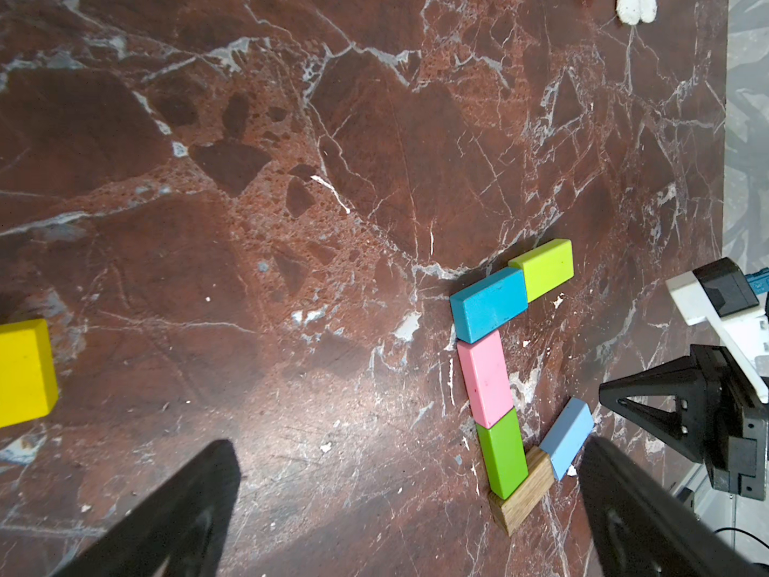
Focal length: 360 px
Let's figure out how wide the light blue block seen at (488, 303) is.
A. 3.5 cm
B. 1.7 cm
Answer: A
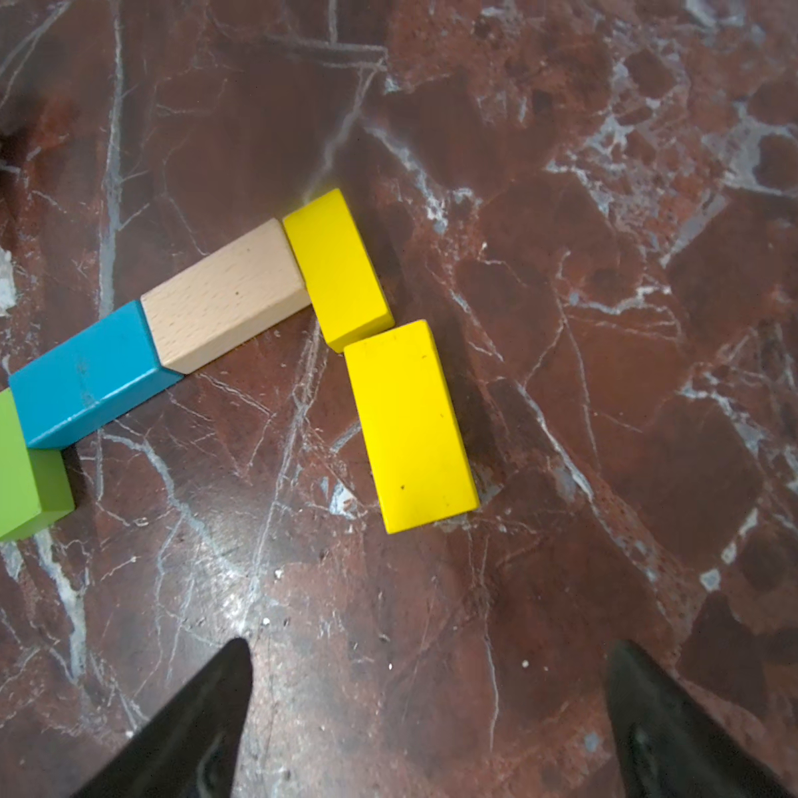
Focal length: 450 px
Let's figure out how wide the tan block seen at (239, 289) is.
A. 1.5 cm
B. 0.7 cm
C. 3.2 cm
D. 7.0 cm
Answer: C
